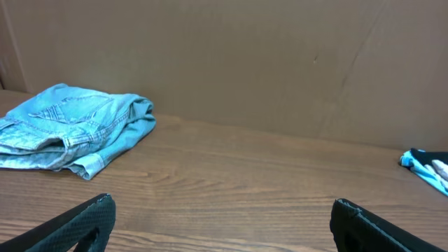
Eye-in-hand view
* **gripper tip distance to the sky-blue garment at pixel <77, 135> (inches):** 13.9
